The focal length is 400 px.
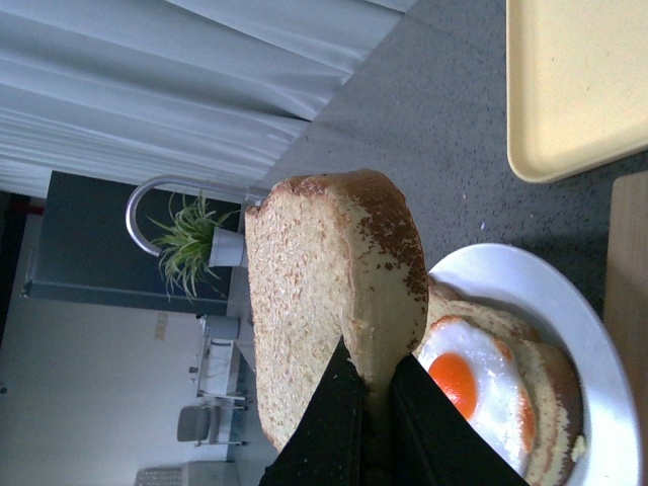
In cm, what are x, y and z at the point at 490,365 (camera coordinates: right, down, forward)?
(9.1, 6.4, 22.1)

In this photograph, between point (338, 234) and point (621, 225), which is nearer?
point (338, 234)

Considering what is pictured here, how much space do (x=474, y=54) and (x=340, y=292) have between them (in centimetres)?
32.7

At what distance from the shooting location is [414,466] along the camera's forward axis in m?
0.064

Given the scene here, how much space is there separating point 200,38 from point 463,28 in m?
0.420

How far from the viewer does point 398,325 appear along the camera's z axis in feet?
0.266

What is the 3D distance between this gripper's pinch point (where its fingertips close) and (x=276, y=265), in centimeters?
5.6

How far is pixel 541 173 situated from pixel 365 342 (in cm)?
21.6

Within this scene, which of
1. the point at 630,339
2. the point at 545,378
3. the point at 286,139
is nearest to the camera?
the point at 630,339

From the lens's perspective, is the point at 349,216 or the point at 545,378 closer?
the point at 349,216

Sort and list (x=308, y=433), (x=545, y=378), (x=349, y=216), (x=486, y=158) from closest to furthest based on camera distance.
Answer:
(x=308, y=433)
(x=349, y=216)
(x=545, y=378)
(x=486, y=158)

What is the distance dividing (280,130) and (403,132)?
58.5cm

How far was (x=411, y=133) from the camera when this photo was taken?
0.432 m

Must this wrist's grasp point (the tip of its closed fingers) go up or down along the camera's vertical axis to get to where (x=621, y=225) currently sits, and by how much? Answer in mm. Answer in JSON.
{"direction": "up", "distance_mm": 33}

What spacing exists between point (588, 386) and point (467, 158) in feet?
0.668

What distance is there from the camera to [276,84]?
29.01 inches

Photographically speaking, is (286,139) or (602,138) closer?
(602,138)

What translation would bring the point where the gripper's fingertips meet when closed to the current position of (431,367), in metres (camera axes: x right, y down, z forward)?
(0.059, 0.052, 0.151)

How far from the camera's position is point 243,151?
1196 millimetres

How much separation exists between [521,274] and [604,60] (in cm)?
12.4

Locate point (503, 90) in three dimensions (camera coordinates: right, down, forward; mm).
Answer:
(133, -117, 296)

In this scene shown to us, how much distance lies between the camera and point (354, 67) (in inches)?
25.32

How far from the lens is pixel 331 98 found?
2.395 ft

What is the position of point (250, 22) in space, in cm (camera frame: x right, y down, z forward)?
(-10.3, -31.4, 55.8)

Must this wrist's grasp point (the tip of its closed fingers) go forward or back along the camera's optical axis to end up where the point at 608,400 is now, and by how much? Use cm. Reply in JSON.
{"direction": "forward", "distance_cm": 6.9}

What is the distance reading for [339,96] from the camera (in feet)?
2.231

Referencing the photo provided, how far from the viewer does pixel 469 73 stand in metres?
0.341
